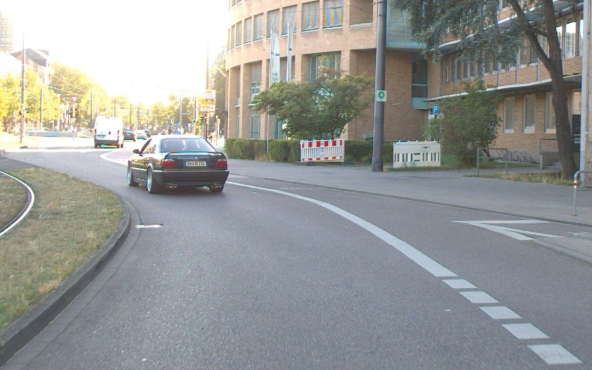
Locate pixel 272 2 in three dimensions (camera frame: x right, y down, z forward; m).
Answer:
(-1.83, -13.24, 65.58)

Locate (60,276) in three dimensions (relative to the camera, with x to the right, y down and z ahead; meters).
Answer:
(-2.21, 0.82, 8.50)

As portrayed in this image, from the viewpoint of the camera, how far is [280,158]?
42.2m

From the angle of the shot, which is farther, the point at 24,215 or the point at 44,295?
the point at 24,215

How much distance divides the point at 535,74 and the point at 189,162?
2392cm

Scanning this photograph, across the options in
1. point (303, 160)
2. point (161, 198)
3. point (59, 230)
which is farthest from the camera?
point (303, 160)

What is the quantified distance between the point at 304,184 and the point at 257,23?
45596mm

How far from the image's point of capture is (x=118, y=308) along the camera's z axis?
7680mm

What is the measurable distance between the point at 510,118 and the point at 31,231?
3579cm

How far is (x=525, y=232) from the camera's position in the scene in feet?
42.2

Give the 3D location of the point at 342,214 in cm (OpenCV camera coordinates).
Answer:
(86, 53, 1600)

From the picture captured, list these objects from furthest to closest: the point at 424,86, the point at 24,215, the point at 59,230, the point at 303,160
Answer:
1. the point at 424,86
2. the point at 303,160
3. the point at 24,215
4. the point at 59,230

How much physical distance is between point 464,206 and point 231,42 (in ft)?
199

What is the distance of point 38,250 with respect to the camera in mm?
10525

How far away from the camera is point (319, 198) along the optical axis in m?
19.9

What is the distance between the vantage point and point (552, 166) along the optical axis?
1287 inches

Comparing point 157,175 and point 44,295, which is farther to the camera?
point 157,175

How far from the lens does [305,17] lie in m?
61.5

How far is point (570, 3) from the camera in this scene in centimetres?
2887

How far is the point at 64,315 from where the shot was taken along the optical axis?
7.44 metres

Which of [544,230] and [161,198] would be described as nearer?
[544,230]

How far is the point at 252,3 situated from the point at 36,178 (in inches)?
1806

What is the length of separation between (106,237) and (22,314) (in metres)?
5.03
